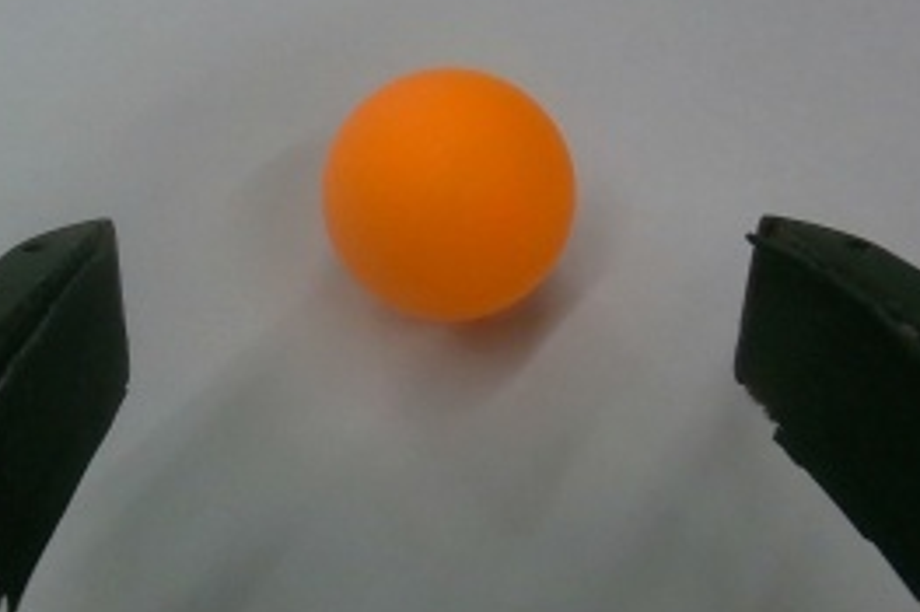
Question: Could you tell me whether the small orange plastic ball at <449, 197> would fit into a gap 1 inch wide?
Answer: No.

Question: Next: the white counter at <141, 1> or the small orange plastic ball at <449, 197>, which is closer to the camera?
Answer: small orange plastic ball

